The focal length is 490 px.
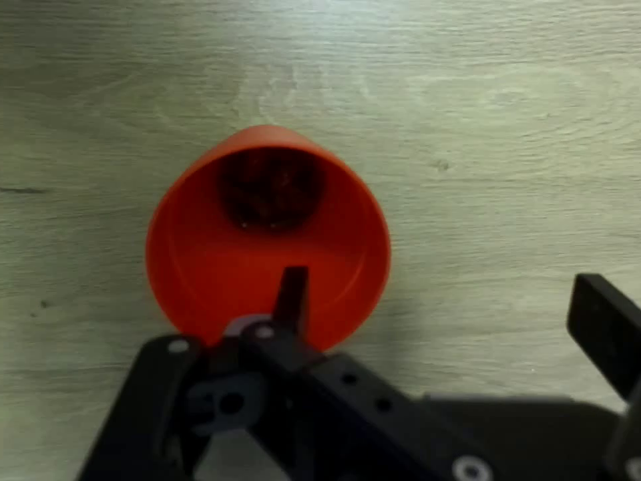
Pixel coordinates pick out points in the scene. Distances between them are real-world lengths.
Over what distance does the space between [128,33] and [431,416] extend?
0.256 metres

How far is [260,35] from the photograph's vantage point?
26.7 centimetres

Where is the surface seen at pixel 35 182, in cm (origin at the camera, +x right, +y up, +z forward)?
(-15.8, 3.2, 27.8)

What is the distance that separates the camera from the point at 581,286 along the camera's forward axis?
150 mm

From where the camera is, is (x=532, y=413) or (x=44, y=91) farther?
(x=44, y=91)

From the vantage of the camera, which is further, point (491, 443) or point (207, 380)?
point (207, 380)

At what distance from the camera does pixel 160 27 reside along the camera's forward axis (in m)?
0.261

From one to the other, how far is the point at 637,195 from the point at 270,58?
259 mm

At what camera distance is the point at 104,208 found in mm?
287

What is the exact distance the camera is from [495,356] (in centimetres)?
34.9

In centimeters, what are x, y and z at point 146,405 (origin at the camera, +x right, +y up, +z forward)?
(-3.2, -3.0, 9.1)

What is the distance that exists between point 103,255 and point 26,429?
0.134m

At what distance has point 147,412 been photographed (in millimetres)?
90

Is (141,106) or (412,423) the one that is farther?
(141,106)

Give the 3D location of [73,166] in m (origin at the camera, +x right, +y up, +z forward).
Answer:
(-0.137, 0.041, 0.278)

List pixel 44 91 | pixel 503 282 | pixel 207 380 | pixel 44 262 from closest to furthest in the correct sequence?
1. pixel 207 380
2. pixel 44 91
3. pixel 44 262
4. pixel 503 282

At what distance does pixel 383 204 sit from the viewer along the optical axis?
0.308 meters

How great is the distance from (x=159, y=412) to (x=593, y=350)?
12.2cm

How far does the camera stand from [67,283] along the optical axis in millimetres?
298

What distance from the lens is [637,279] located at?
34.6 cm

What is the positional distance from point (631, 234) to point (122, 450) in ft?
1.174

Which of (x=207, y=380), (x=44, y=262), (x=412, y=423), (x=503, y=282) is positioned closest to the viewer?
(x=412, y=423)

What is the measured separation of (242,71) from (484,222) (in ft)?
0.585
